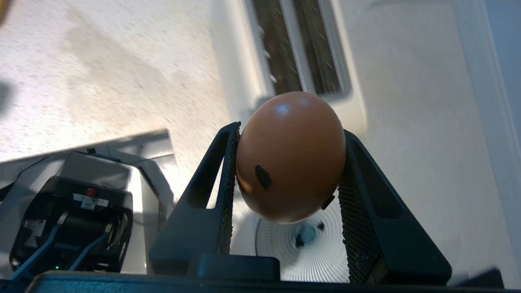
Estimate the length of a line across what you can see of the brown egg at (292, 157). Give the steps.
Actual size: about 4.0 cm
Edge pixels: (239, 140), (341, 174)
Size in pixels = sqrt((341 - 239)^2 + (174 - 140)^2) = 108 px
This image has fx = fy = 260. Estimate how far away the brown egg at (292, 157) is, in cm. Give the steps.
Distance = focal length * actual size / size in pixels = 260 * 4.0 / 108 = 9.6 cm
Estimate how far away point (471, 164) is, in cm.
52.0
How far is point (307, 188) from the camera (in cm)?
9.1
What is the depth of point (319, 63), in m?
0.271
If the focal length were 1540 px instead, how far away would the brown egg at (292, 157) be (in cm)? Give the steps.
Distance = focal length * actual size / size in pixels = 1540 * 4.0 / 108 = 57.0 cm
